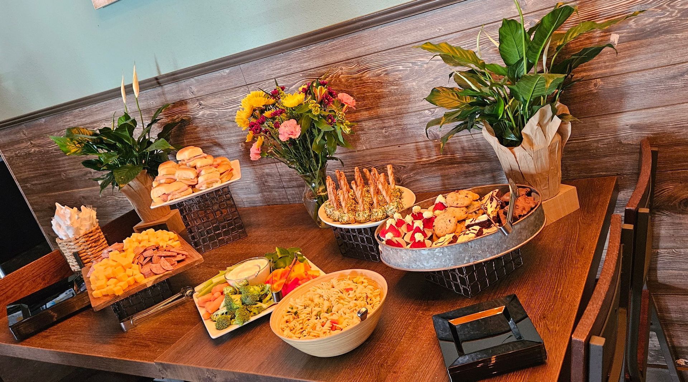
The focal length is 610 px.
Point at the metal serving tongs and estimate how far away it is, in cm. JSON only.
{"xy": [157, 308], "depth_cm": 174.1}
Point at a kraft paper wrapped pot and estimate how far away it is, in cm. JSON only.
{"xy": [536, 151], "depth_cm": 150.1}
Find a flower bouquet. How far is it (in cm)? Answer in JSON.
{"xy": [299, 131], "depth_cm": 177.4}
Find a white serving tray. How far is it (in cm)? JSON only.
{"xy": [233, 327], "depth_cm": 148.2}
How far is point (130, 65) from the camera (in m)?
2.458
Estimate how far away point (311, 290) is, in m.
1.440
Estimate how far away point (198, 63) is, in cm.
226.7
